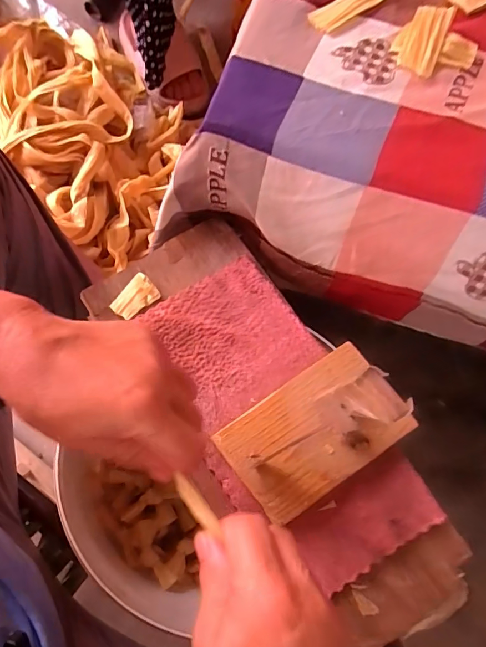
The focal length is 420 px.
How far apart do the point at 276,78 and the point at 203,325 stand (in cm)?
20.1

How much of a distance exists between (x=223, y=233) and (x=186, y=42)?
759 millimetres

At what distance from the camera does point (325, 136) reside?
38.3 cm

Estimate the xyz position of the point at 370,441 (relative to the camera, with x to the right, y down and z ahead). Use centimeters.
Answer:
(9.9, 10.2, 35.9)

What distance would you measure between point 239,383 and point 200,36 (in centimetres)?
89.8

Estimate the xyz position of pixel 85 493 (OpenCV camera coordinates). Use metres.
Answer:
(-0.180, 0.197, 0.429)

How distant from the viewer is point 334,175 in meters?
0.379

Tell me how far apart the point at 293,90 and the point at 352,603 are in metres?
0.410

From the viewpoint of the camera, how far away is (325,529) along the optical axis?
1.115 feet

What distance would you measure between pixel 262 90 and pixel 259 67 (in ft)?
0.073

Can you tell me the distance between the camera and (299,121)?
1.257ft

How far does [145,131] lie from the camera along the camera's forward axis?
2.559ft

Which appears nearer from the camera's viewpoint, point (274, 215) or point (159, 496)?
point (274, 215)

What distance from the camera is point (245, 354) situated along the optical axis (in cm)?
39.1

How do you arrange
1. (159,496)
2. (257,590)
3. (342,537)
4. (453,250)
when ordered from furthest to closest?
(159,496) > (453,250) > (342,537) > (257,590)

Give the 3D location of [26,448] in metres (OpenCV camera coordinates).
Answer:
(-0.352, 0.205, 0.604)

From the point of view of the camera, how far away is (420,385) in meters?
0.768

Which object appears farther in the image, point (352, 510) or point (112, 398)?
point (352, 510)

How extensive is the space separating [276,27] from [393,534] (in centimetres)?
42.5

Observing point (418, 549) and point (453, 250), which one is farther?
point (453, 250)

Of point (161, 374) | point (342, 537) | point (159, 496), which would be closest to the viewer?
point (161, 374)

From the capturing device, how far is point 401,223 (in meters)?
0.387

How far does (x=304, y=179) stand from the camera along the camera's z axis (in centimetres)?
38.4
